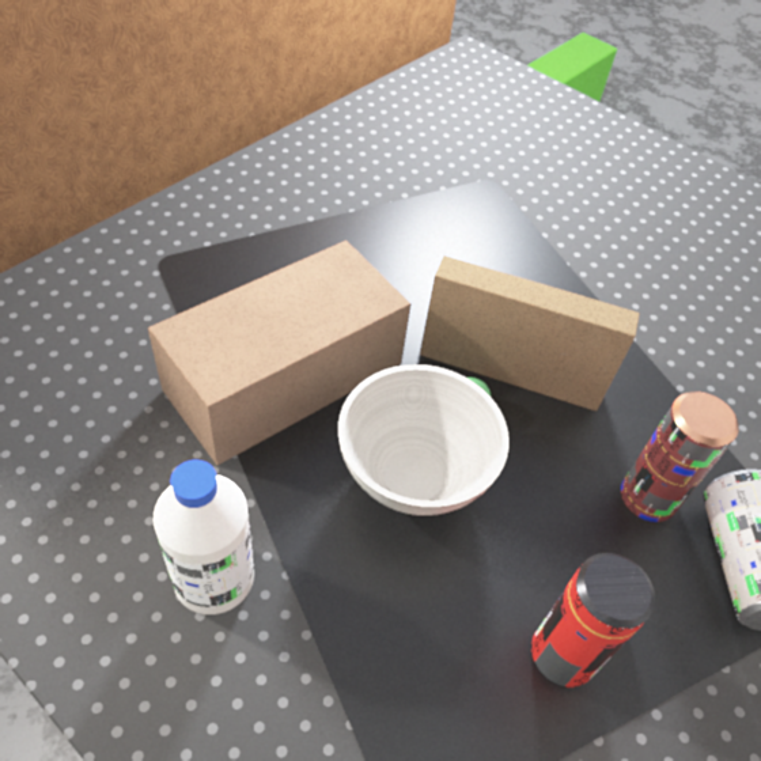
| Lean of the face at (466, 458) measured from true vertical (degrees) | 36° |
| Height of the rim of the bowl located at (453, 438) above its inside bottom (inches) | 3 inches |
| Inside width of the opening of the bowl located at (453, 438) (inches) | 5 inches |
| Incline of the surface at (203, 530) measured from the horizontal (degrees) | 57° |
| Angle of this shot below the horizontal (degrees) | 51° |
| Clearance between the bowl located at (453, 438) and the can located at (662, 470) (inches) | 5 inches |
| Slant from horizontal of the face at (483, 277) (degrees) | 0° |
